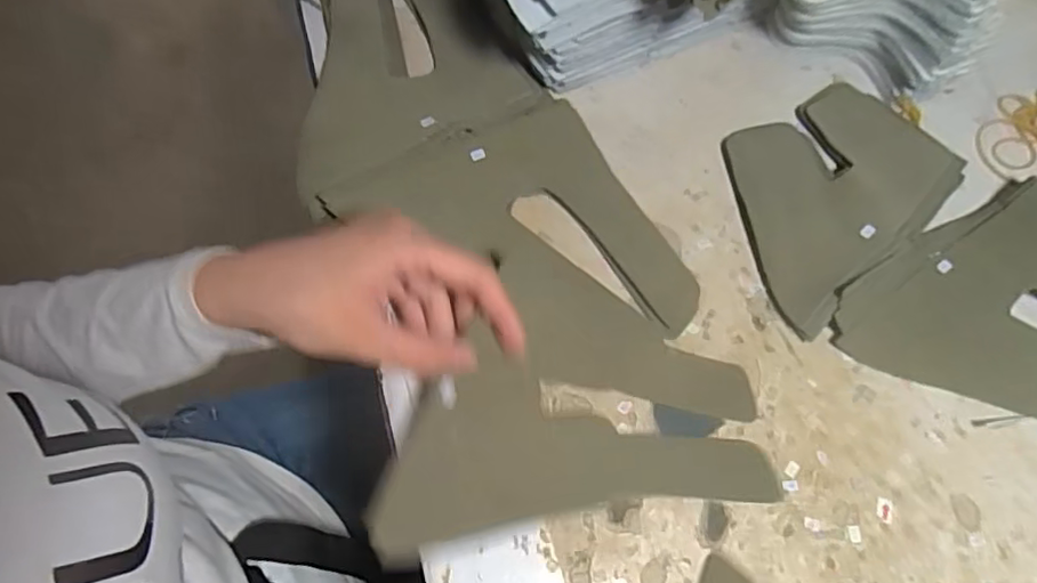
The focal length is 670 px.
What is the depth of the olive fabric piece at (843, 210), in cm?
37.9
